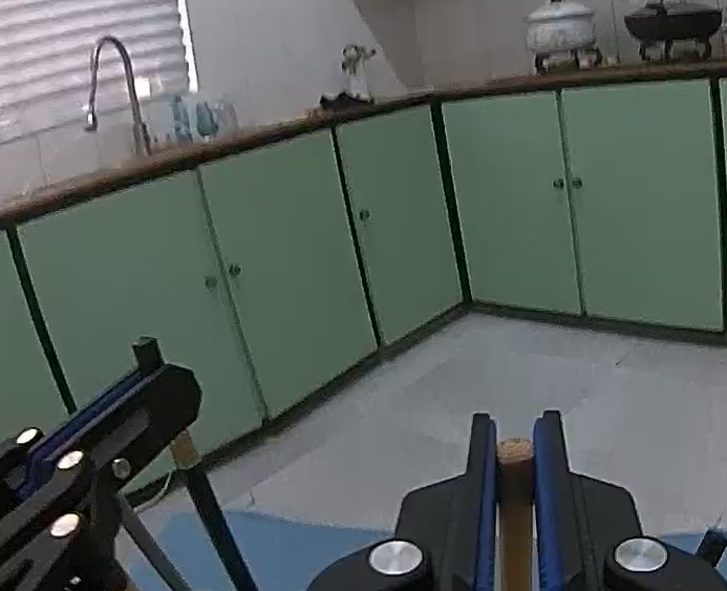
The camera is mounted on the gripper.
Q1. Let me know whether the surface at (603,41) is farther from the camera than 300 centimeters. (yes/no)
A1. no

